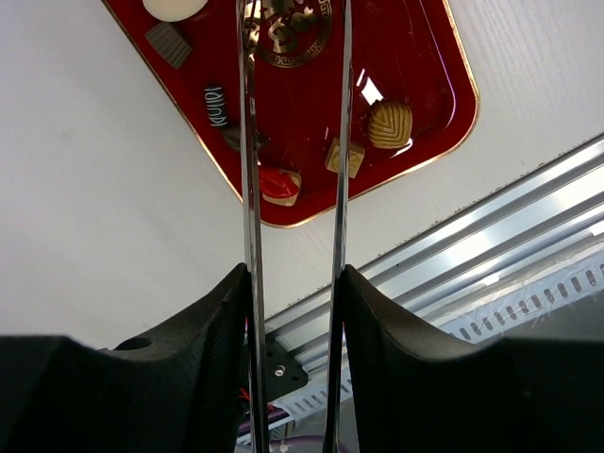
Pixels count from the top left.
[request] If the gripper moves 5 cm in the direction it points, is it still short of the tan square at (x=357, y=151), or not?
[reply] yes
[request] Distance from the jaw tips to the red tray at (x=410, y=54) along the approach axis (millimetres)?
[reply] ~148 mm
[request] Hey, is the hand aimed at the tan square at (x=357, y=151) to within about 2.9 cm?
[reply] no
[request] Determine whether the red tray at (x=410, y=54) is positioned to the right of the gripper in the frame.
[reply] yes
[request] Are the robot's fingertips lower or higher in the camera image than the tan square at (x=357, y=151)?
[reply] lower
